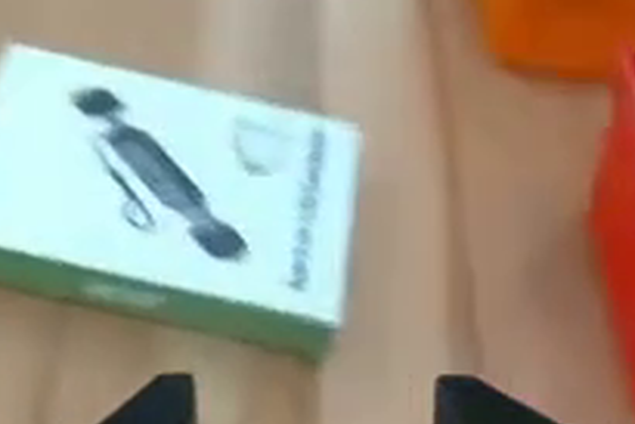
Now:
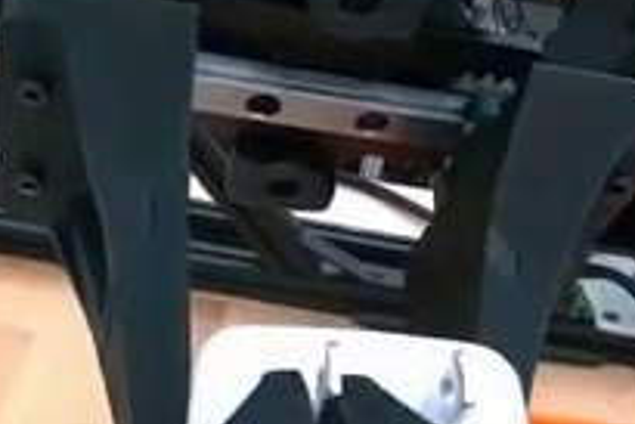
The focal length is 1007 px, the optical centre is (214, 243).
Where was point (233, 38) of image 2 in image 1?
moved
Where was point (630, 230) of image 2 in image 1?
moved
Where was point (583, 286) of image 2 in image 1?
out of view
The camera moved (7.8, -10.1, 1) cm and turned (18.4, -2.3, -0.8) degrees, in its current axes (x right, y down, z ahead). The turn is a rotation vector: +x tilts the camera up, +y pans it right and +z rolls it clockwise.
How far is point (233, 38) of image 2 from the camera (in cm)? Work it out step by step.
In image 1: it moved, so can't triangulate
Depth by eye ~ 17.8 cm
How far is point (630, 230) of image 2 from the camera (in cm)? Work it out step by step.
In image 1: it moved, so can't triangulate
Depth by eye ~ 20.7 cm
